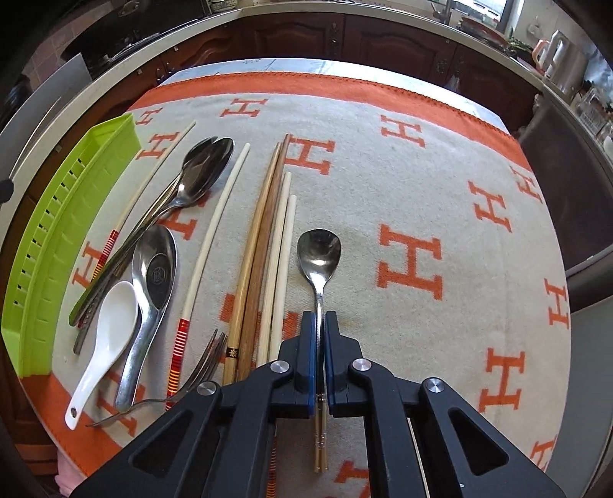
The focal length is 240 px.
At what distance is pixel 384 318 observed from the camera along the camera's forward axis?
0.429 feet

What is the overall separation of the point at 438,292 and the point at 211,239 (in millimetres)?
154

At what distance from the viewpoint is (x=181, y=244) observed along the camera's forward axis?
0.147 meters

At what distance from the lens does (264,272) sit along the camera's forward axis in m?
0.141

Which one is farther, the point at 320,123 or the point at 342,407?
the point at 320,123

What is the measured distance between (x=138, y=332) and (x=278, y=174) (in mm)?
150

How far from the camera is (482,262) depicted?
0.482 feet

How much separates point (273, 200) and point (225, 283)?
0.211 feet

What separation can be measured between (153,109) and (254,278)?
0.342 metres

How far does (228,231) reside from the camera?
0.151 meters

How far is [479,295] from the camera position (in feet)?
0.448

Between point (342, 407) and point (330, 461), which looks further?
point (330, 461)

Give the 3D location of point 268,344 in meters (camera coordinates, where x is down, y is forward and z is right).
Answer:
(0.045, 0.123, -0.027)

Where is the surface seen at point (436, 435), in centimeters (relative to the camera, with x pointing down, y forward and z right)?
(4.9, 4.7, 3.4)

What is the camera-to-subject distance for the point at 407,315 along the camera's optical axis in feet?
0.432

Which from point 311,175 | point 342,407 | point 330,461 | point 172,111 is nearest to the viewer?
point 342,407

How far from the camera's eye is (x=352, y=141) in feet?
0.623
